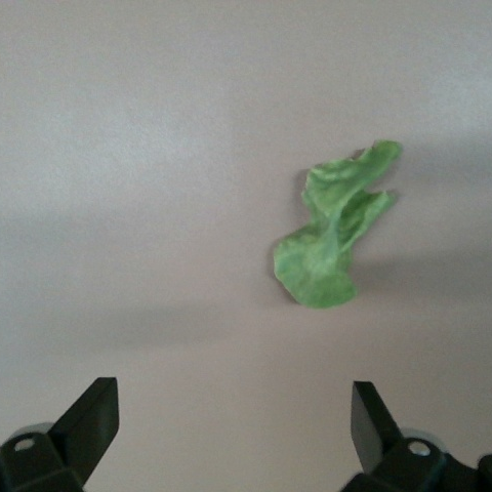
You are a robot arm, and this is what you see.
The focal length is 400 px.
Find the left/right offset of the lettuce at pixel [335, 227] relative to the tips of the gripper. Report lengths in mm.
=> About 60 mm to the right.
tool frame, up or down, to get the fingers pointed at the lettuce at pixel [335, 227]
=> Go up.
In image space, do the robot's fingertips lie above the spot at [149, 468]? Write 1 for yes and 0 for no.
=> 1.
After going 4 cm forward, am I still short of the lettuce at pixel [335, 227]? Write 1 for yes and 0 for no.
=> 1
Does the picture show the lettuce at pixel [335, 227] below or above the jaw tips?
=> The lettuce at pixel [335, 227] appears above the jaw tips in the picture.
